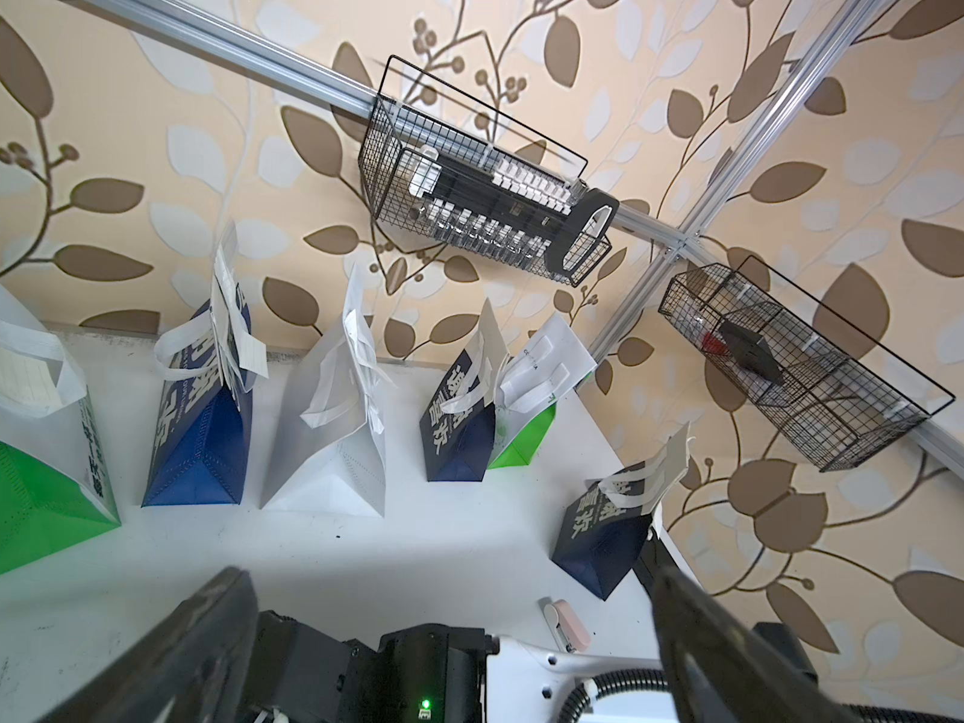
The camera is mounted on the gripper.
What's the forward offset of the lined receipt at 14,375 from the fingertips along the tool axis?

23.6 cm

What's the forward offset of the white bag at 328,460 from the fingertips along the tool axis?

33.2 cm

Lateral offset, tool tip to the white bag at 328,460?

Left by 15.4 cm

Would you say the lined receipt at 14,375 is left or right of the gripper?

Left

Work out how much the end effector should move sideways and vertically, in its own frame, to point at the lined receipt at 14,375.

Left by 36.9 cm; down by 7.5 cm

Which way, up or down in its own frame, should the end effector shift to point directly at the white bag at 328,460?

Down

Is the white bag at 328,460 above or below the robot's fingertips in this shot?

Above

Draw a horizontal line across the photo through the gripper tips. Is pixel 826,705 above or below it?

Below

